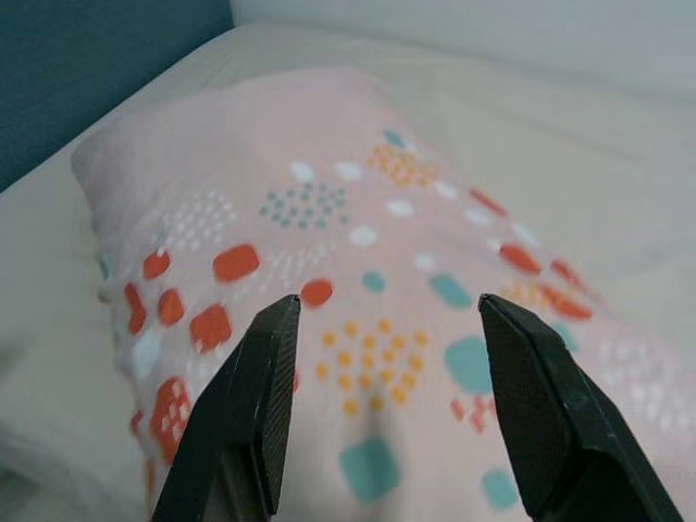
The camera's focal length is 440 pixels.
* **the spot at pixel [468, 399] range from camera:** 219 mm
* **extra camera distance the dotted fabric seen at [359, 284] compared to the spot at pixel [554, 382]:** 187 mm
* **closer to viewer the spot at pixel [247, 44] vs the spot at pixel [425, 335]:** The spot at pixel [425, 335]
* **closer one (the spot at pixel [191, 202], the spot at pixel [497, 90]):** The spot at pixel [191, 202]
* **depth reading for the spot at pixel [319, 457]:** 209 mm
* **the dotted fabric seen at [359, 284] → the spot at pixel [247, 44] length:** 771 mm
